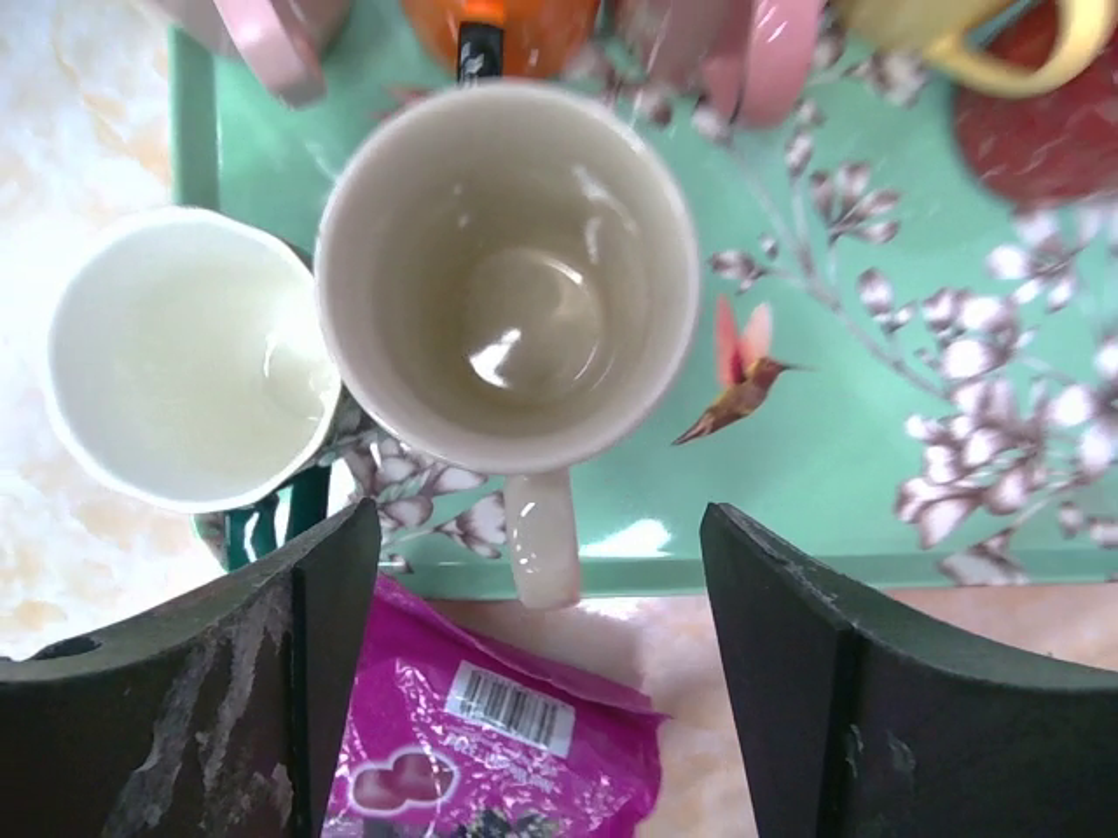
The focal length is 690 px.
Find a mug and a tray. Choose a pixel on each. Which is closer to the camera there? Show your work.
Mug: at (507, 252), depth ≈ 27.9 cm
Tray: at (937, 453), depth ≈ 30.8 cm
Depths: 27.9 < 30.8
Closer: mug
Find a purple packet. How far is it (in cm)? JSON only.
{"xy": [476, 737], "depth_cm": 24.6}
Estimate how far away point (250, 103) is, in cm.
29.3
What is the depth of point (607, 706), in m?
0.261
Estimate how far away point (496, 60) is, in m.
0.223
